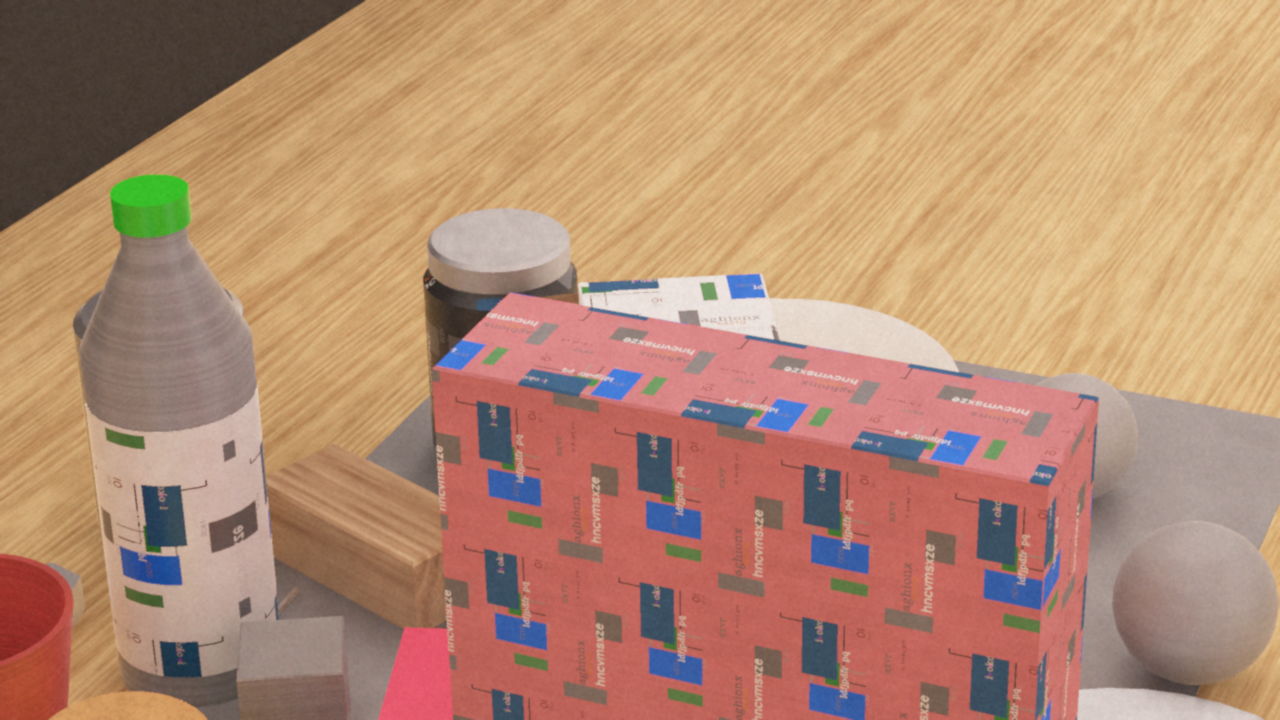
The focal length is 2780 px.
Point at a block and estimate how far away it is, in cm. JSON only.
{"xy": [293, 670], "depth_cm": 108.9}
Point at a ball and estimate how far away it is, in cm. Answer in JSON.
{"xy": [1195, 603], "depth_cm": 110.2}
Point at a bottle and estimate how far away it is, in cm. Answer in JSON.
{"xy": [176, 454], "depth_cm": 108.4}
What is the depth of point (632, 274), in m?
1.49
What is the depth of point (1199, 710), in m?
1.10
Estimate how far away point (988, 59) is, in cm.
175.0
